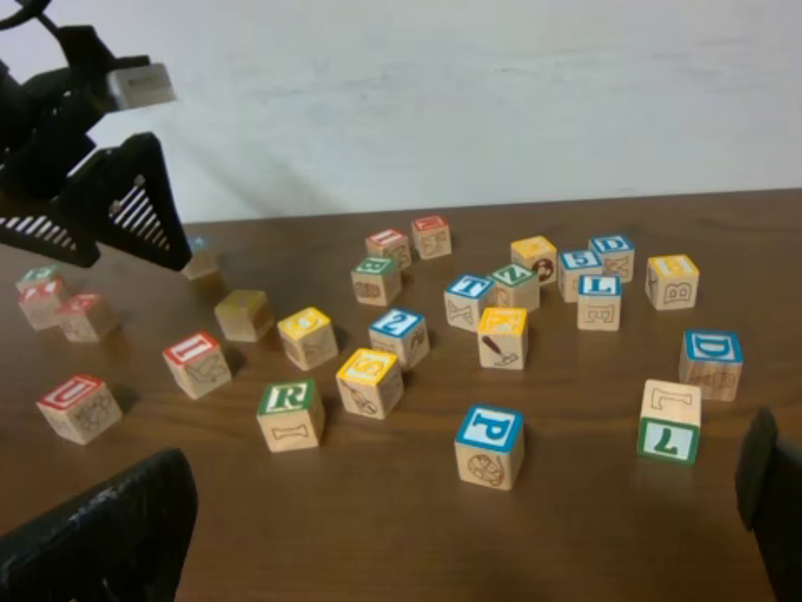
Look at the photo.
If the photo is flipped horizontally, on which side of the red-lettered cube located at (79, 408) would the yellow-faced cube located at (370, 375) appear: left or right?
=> Left
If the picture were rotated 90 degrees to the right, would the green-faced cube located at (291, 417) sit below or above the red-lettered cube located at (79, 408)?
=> Below
